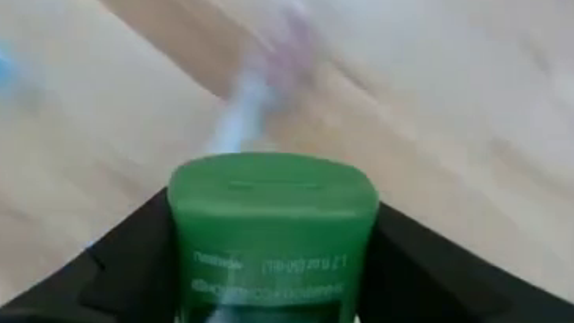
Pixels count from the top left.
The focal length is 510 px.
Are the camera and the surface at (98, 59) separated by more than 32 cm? No
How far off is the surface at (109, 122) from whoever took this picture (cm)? 21.0 cm
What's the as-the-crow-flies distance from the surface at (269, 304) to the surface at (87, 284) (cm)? 3.2 cm
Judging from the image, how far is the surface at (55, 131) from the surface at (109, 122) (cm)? 2.6 cm
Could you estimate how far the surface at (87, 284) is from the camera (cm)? 6.3 cm
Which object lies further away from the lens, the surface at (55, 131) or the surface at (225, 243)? The surface at (55, 131)
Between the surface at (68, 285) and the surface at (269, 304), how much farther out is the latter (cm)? 2.2 cm
